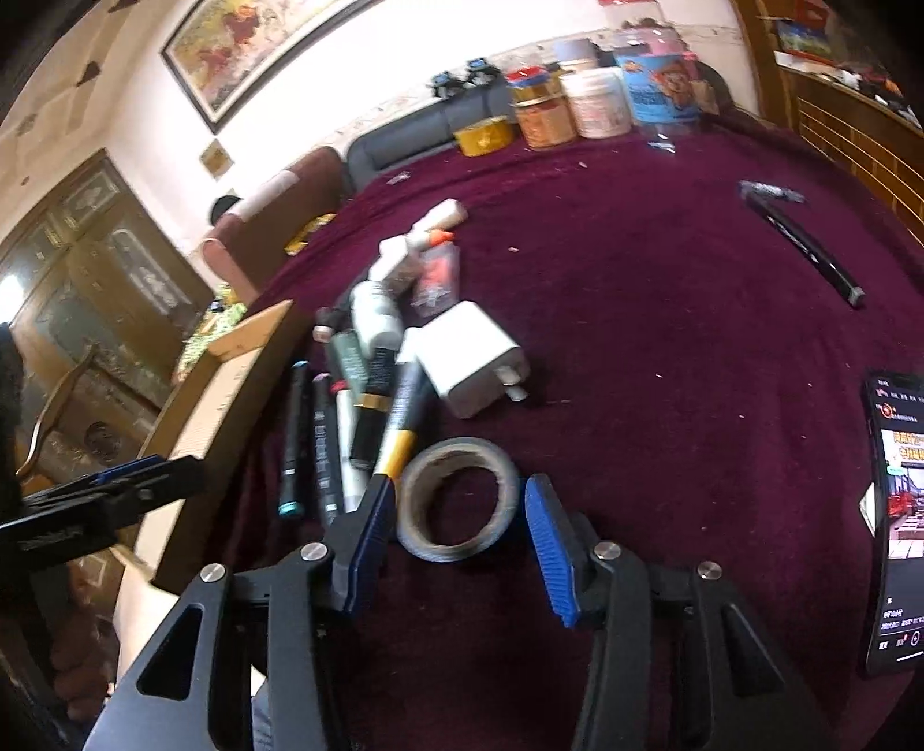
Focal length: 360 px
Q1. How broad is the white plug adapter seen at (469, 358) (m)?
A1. approx. 0.04 meters

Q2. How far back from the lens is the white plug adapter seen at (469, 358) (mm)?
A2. approx. 176 millimeters

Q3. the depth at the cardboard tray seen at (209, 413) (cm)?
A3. approx. 33 centimeters

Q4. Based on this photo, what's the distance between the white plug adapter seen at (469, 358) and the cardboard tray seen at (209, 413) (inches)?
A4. approx. 13 inches

